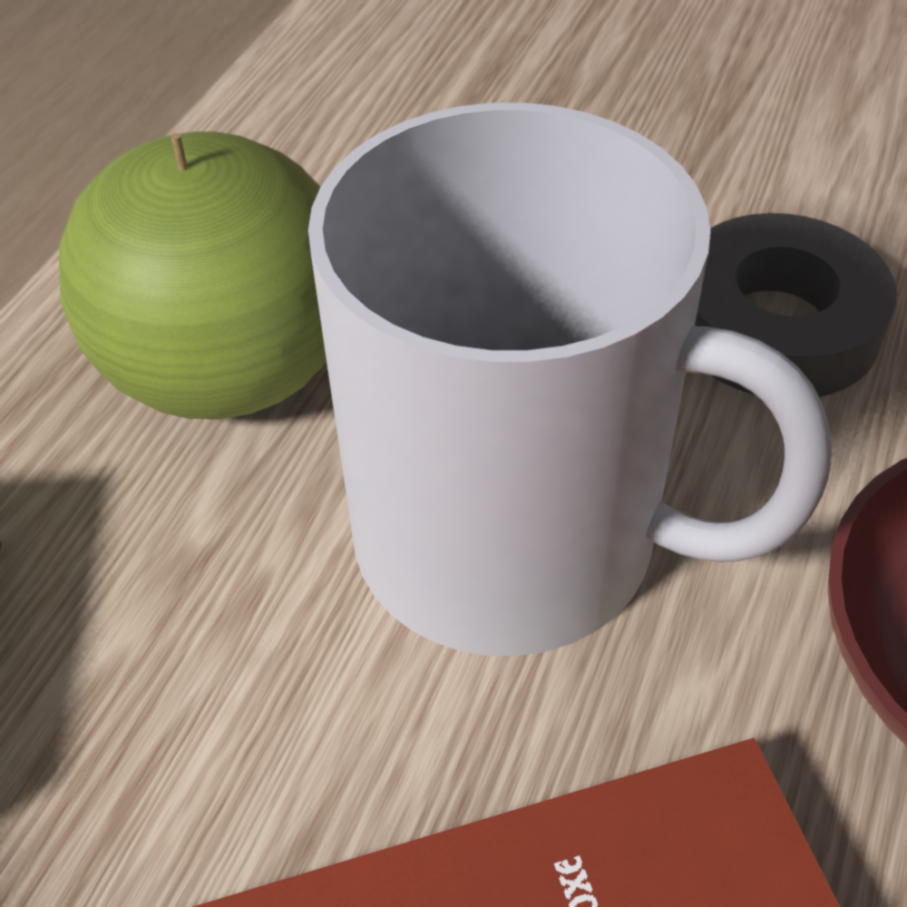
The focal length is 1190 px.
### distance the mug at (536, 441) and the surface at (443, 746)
9.2 cm

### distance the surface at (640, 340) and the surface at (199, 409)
14.8 cm

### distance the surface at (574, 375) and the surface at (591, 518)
5.1 cm

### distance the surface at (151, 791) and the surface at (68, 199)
143.0 cm

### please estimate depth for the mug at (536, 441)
24.4 cm

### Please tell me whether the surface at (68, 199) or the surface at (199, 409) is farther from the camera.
the surface at (68, 199)

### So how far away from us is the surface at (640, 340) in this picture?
23.3 cm

